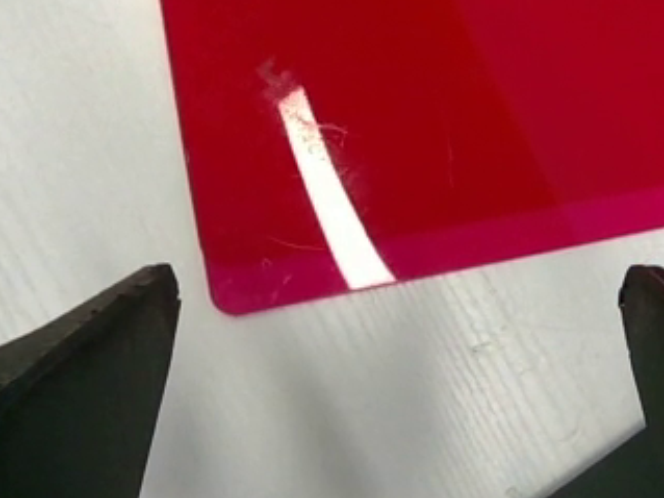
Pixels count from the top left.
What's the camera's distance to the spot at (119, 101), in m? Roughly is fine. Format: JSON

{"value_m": 0.22}

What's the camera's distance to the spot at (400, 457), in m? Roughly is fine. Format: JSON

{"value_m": 0.22}

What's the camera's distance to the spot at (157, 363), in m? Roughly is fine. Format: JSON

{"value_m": 0.14}

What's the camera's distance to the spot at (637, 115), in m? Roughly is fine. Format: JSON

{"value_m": 0.23}

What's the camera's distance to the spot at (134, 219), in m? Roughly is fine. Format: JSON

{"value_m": 0.22}

